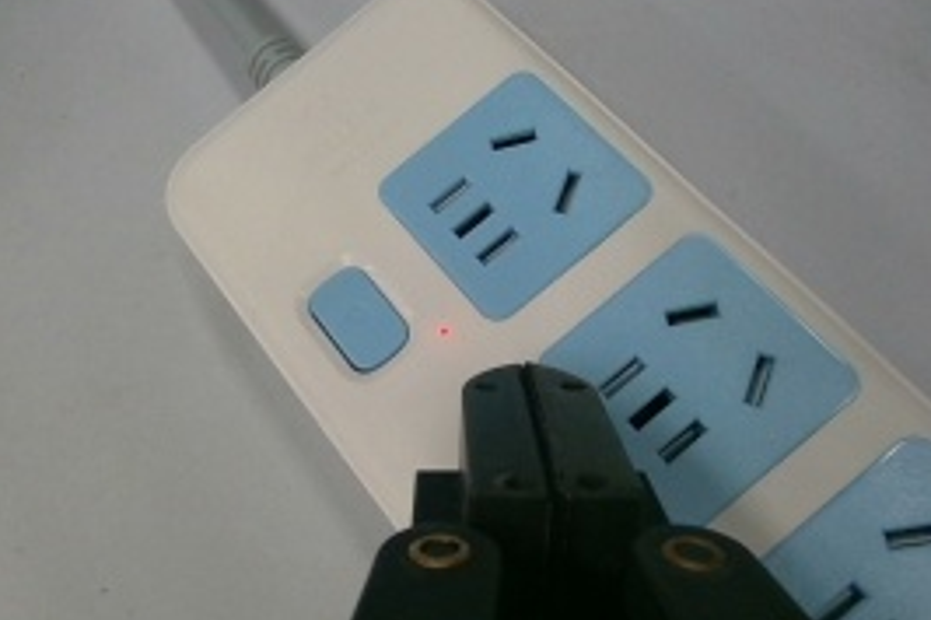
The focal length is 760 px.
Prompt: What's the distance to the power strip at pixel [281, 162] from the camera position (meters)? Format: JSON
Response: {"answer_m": 0.137}

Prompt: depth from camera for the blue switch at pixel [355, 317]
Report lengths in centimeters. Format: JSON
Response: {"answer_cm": 12.6}

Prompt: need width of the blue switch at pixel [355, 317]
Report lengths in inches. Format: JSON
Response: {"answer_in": 0.5}

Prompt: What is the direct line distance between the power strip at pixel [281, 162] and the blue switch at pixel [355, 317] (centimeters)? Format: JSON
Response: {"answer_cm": 3.4}

